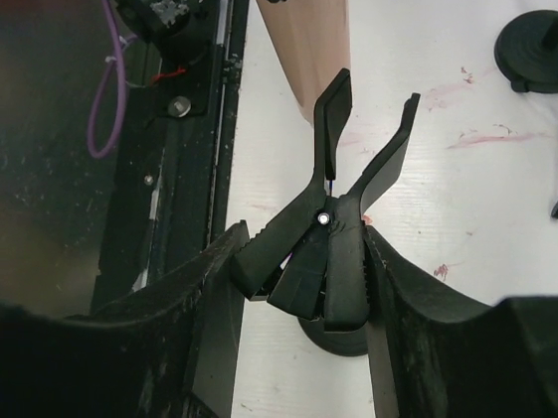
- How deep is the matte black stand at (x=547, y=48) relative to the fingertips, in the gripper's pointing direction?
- Along the tool axis, the matte black stand at (x=547, y=48) sits beyond the tool tip by 31.8 cm.
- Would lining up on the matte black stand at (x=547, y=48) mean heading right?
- Yes
